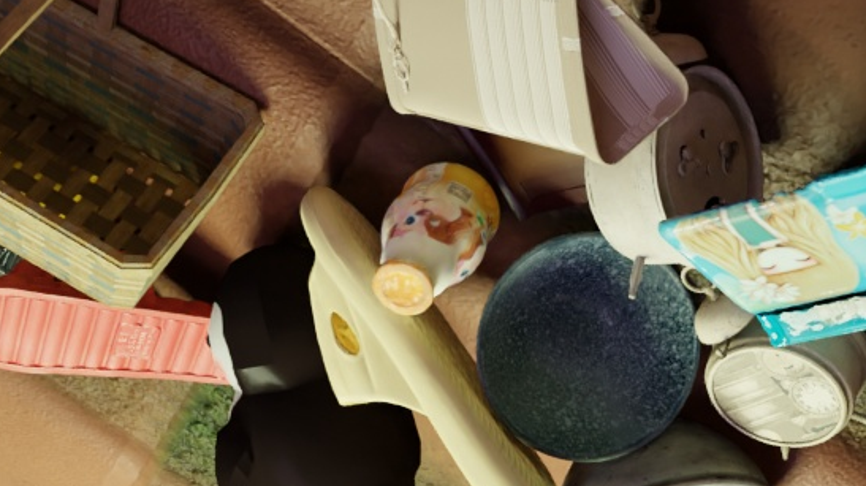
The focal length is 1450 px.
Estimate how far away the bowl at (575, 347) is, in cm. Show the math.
Edge pixels: (587, 232), (587, 461)
Actual span ~ 13.9 cm
Apparent span = 461 - 232 = 229 px
Depth = focal length * actual span / apparent span = 1450 * 13.9 / 229 = 88.0 cm
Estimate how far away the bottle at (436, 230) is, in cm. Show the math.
Edge pixels: (469, 167), (394, 313)
Actual span ~ 9.6 cm
Apparent span = sqrt((469 - 394)**2 + (313 - 167)**2) = 164 px
Depth = focal length * actual span / apparent span = 1450 * 9.6 / 164 = 84.9 cm
